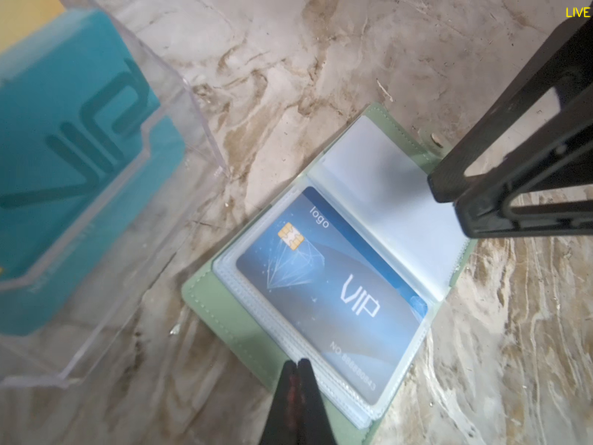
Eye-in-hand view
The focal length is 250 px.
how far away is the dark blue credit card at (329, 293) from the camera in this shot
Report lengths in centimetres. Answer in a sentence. I'd say 11.7 cm.
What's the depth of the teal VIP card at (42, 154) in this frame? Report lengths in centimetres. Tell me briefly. Somewhere near 7.6 cm.
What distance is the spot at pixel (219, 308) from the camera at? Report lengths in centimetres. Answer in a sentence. I'd estimate 10.6 cm.
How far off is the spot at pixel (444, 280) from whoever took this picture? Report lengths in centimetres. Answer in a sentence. Its depth is about 13.9 cm.
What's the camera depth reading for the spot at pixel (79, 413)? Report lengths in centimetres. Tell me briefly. Looks like 9.0 cm.
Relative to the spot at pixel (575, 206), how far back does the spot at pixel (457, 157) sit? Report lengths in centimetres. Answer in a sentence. My estimate is 2.9 cm.
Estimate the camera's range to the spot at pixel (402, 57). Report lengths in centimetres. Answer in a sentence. It's 19.9 cm away.
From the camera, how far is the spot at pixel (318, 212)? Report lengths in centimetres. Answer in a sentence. It's about 12.7 cm away.
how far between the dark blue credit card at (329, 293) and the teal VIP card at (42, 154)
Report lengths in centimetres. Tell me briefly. Approximately 11.3 cm.
